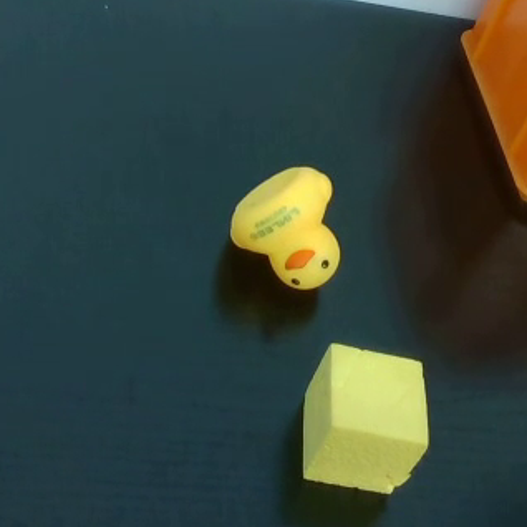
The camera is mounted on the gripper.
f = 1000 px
Q1. Measure the yellow cube at x=365, y=398 to the duck at x=277, y=221, straight line.
A1. 9.1 centimeters

Q2. Tell me the width of the duck at x=277, y=221 in the real world.
A2. 4.8 centimeters

Q3. Camera-wise, the yellow cube at x=365, y=398 or the duck at x=277, y=221, which is closer?
A3. the yellow cube

